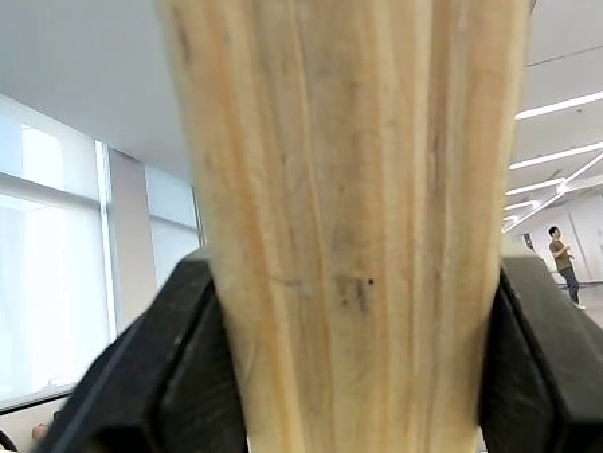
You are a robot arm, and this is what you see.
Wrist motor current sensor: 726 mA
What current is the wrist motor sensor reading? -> The wrist motor current sensor reads 726 mA.
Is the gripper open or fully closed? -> Open, with its jaws apart
Pixel (x=398, y=239) is how far from the leg located at (x=339, y=137), in cm? Just the number. -> 1.8
Please estimate how far pixel (x=376, y=274) lies from pixel (x=480, y=168). (Unit: cm) Just the number. -> 2.2
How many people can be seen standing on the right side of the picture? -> One
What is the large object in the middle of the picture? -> A piece of light wood with striped grain
